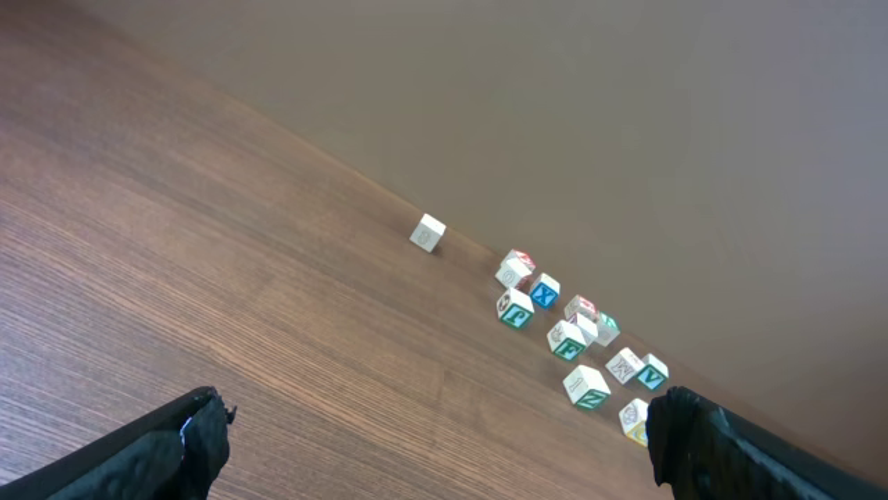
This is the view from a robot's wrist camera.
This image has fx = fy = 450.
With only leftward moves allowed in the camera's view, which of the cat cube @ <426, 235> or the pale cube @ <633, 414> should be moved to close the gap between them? the pale cube
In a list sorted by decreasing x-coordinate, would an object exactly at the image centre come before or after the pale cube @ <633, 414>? after
